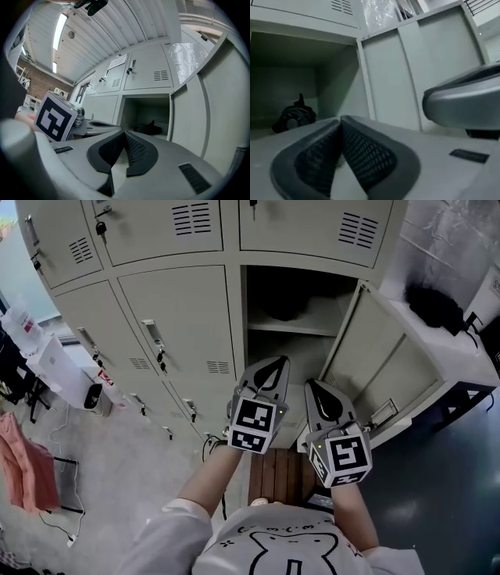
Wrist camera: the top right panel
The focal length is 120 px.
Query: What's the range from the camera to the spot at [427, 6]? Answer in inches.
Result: 197.0 in
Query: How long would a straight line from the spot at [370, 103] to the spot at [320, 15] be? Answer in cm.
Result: 21.8 cm
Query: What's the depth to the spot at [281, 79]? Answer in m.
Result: 0.431 m
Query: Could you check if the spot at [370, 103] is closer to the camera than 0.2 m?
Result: no
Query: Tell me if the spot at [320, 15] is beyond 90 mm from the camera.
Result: yes
